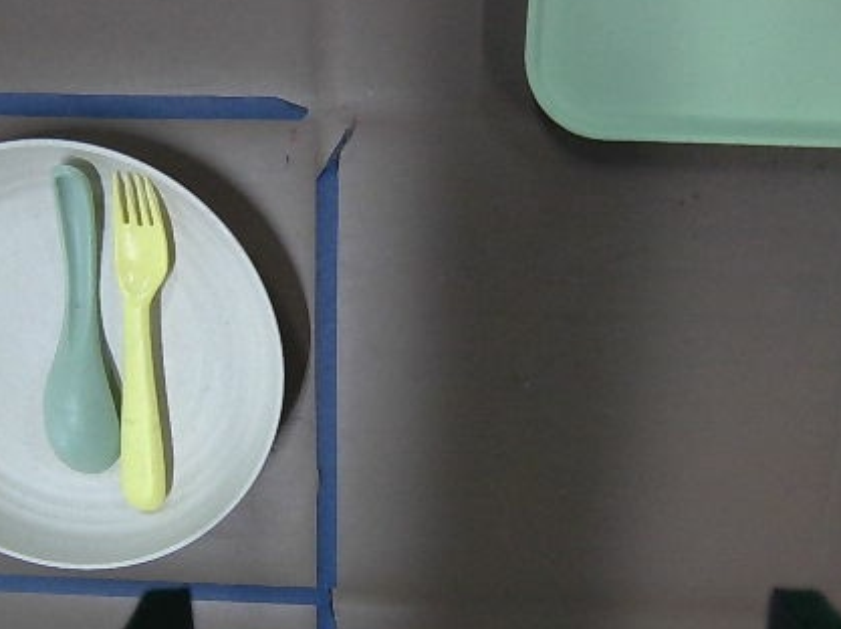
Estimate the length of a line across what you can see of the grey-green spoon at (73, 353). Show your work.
Real size ≈ 14.4 cm
Edge pixels: (54, 177), (86, 470)
Apparent size = √((86 − 54)² + (470 − 177)²) = 295 px
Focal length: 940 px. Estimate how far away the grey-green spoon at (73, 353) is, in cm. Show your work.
Distance = focal length × real size / apparent size = 940 × 14.4 / 295 = 45.9 cm
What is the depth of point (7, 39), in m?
0.41
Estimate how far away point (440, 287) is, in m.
0.43
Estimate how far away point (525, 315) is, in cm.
43.4
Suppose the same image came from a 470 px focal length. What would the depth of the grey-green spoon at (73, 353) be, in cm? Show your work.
Distance = focal length × real size / apparent size = 470 × 14.4 / 295 = 22.9 cm
